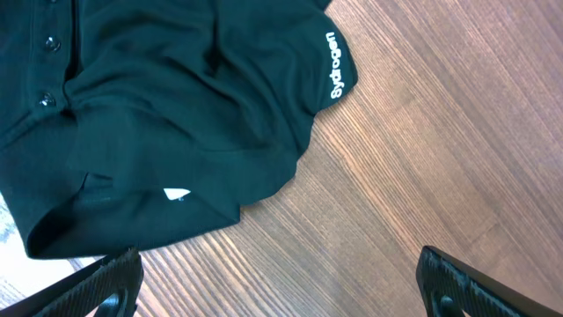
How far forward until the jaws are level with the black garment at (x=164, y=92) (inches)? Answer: About 4.7 in
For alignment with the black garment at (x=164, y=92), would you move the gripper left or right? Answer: Left
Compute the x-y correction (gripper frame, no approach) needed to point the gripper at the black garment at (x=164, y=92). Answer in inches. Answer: 3.1 in to the left, 1.1 in up
